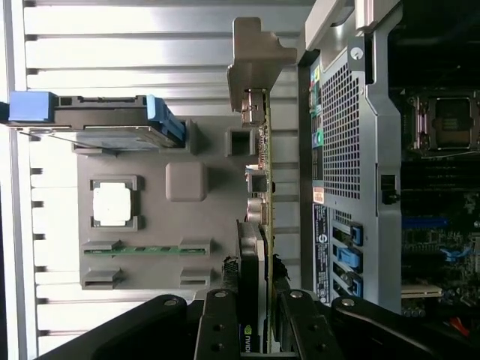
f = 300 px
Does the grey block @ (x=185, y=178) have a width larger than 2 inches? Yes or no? no
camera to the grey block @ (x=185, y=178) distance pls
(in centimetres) 22.0 centimetres
